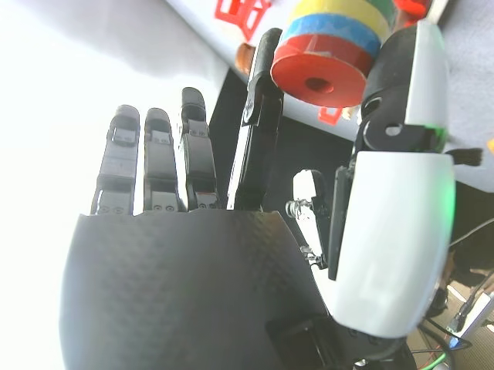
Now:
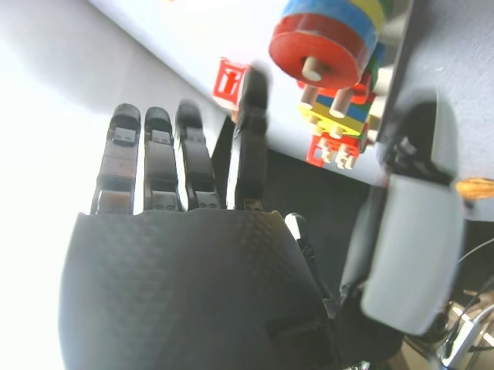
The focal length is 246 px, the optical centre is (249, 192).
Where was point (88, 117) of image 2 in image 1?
[67, 52]
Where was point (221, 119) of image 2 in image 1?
[223, 71]
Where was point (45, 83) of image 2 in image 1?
[8, 0]
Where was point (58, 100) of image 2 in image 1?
[27, 25]
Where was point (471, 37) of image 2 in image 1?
out of view
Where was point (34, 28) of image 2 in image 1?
out of view
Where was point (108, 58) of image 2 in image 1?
out of view
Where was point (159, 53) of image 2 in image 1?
out of view
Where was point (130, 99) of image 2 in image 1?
[117, 34]
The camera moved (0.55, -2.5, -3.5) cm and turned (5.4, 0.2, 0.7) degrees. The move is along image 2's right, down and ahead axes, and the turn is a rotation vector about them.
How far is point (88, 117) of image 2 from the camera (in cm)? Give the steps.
Match in image 1: (67, 52)
Lens distortion: too large to triangulate
Depth ≈ 26.6 cm
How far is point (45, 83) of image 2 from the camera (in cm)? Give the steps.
Match in image 1: (8, 0)
Lens distortion: too large to triangulate
Depth ≈ 22.2 cm
